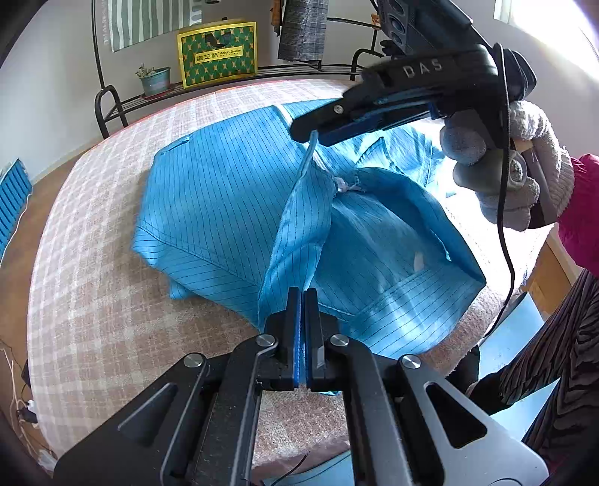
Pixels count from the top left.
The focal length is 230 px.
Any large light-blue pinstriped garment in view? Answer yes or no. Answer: Yes.
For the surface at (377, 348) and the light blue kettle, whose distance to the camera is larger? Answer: I can't tell, because I don't see any light blue kettle.
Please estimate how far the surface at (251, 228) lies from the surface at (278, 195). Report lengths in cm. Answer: Somewhere around 3.8 cm.
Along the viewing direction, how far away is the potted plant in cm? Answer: About 67.7 cm.
